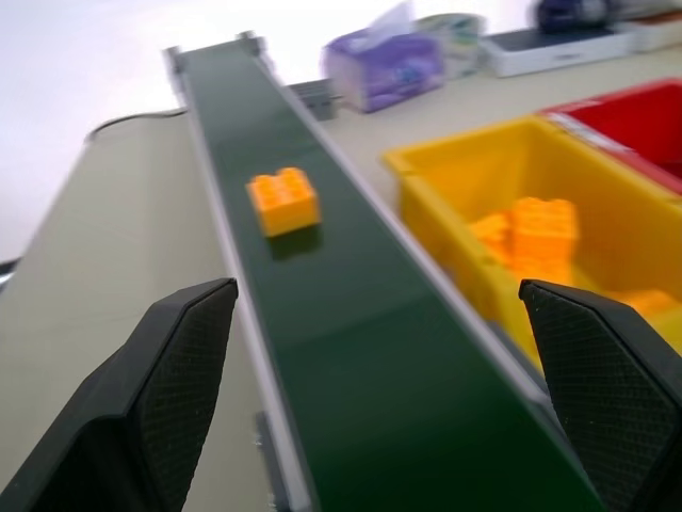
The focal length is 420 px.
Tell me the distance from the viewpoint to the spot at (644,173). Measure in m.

Estimated at 0.231 m.

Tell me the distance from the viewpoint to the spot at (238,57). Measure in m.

Estimated at 0.529 m.

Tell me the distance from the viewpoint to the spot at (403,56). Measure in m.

Estimated at 0.510 m.

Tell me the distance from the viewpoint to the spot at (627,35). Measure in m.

Estimated at 0.556 m.

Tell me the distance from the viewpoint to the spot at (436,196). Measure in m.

Estimated at 0.235 m.

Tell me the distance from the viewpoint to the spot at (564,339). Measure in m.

Estimated at 0.083 m.

